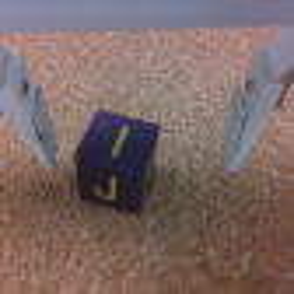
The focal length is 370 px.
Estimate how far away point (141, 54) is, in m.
0.284
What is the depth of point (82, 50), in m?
0.282
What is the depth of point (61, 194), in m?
0.200
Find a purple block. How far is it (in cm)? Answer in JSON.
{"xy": [124, 159], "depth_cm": 16.2}
